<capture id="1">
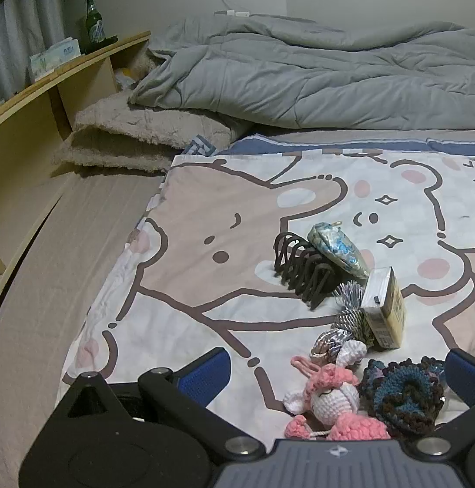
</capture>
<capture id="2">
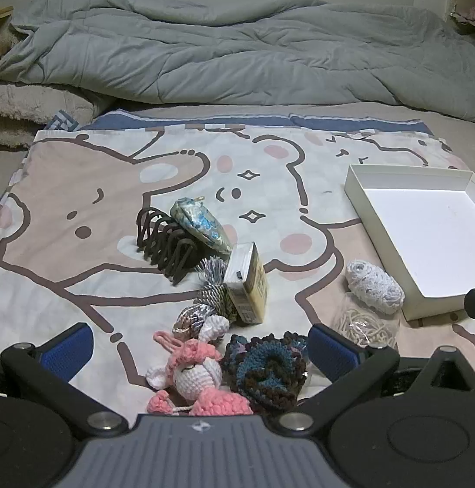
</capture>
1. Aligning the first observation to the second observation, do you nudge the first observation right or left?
Left.
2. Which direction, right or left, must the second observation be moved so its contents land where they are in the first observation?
Right.
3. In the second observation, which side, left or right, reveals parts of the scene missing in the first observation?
Right.
